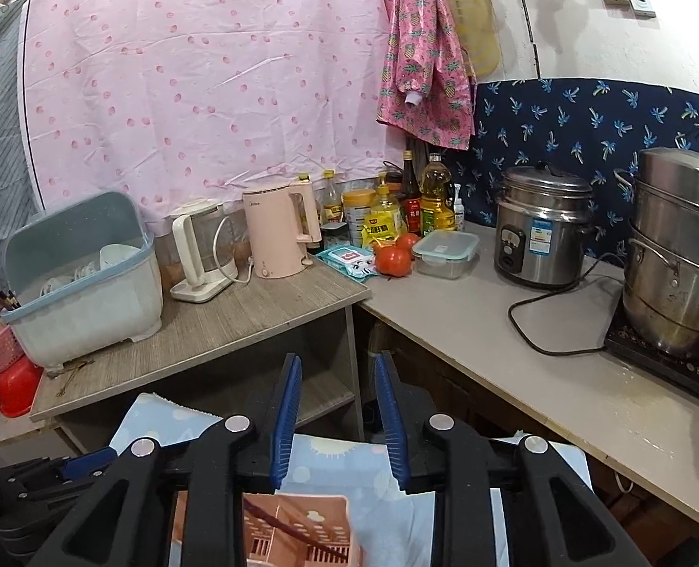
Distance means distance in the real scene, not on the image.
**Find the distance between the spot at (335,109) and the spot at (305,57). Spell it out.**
Twenty-one centimetres.

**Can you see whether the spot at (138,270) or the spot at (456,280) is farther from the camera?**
The spot at (456,280).

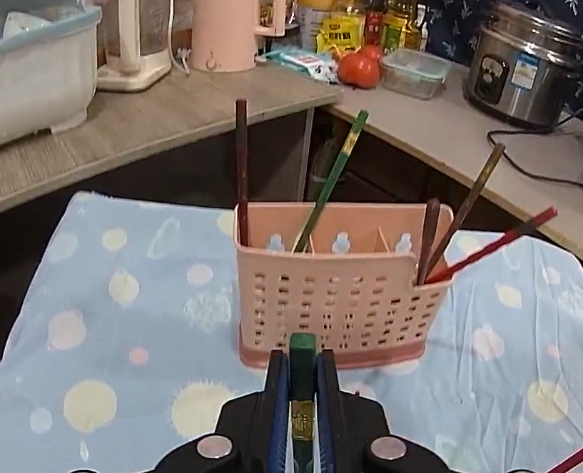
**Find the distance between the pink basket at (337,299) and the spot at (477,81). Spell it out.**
Seventy-seven centimetres.

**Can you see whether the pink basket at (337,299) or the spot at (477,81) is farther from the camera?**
The spot at (477,81).

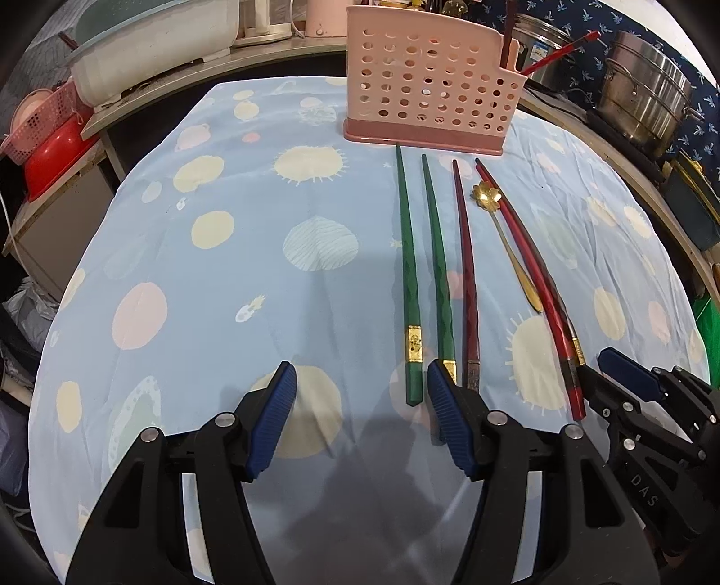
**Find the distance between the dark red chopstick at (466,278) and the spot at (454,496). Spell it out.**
Twelve centimetres.

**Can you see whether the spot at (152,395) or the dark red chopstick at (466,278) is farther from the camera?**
The dark red chopstick at (466,278).

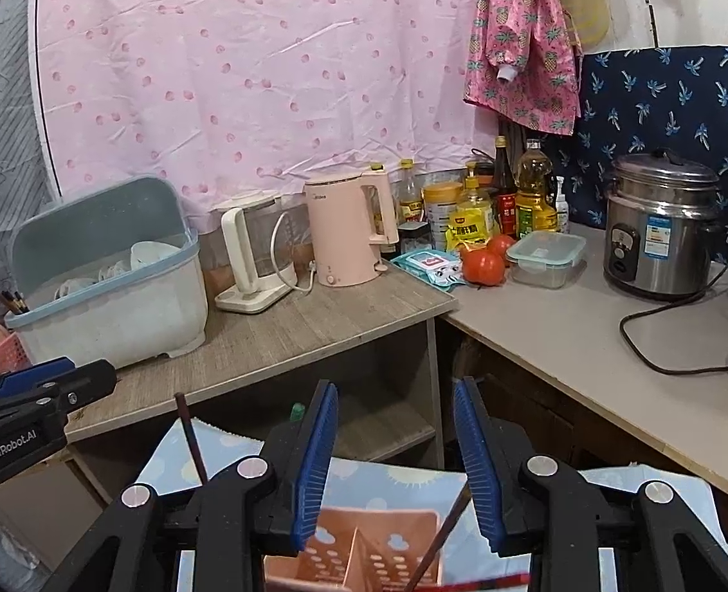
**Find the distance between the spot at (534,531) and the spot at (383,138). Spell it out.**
One hundred three centimetres.

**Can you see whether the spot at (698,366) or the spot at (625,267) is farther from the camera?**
The spot at (625,267).

